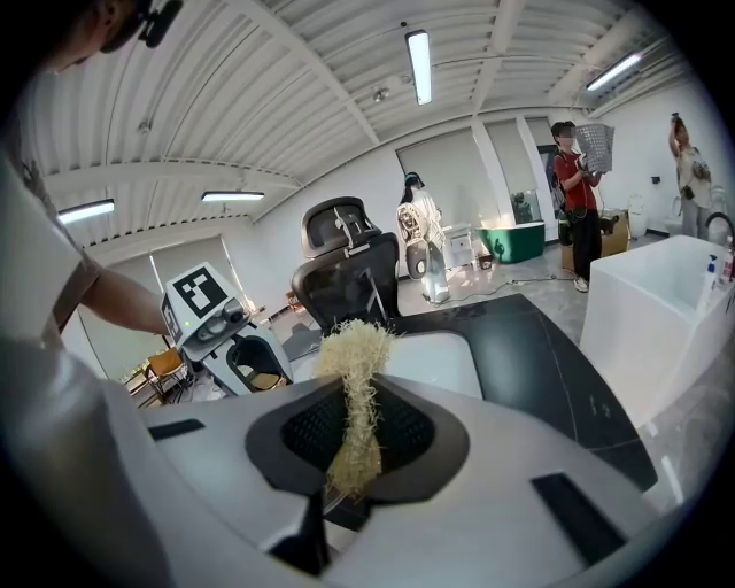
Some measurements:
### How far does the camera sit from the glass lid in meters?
The camera can't see the glass lid from here.

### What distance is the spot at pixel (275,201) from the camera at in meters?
It's 3.80 metres away.

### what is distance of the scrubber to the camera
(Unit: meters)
Depth: 0.09 metres.

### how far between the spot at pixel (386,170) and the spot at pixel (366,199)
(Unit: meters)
Roughly 0.68 metres.

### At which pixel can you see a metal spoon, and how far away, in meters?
This photo doesn't show any metal spoon.

